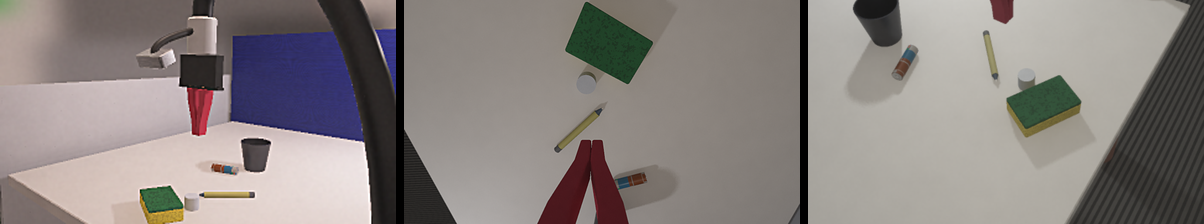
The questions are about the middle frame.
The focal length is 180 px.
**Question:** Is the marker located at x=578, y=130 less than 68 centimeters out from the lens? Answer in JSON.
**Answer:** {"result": true}

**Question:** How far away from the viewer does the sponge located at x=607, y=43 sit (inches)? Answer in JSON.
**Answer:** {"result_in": 9.4}

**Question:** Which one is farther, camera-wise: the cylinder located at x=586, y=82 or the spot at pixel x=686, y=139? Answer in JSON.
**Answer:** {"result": "spot at pixel x=686, y=139"}

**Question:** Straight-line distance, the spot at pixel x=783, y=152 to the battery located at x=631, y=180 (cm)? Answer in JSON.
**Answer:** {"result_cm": 31.0}

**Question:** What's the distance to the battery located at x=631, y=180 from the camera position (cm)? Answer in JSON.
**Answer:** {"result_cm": 35.4}

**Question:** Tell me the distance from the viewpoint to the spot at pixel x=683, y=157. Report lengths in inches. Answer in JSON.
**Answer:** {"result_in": 14.0}

